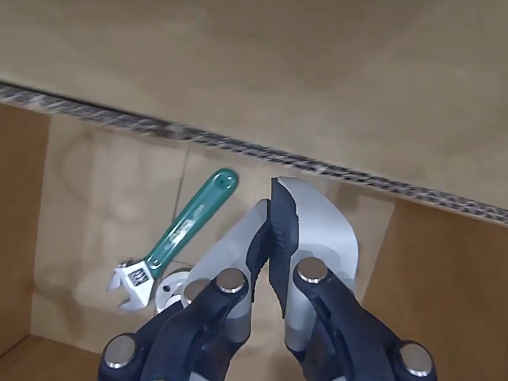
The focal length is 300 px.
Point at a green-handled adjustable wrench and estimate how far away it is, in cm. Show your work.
Pixel: (137, 275)
Endpoints: (127, 291), (220, 169)
Size in the image = sqrt((220 - 127)^2 + (291 - 169)^2) = 153 px
True size: about 13.3 cm
Depth = focal length * true size / size in the image = 300 * 13.3 / 153 = 26.1 cm
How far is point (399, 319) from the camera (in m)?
0.209
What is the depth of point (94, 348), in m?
0.279
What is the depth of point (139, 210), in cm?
25.4
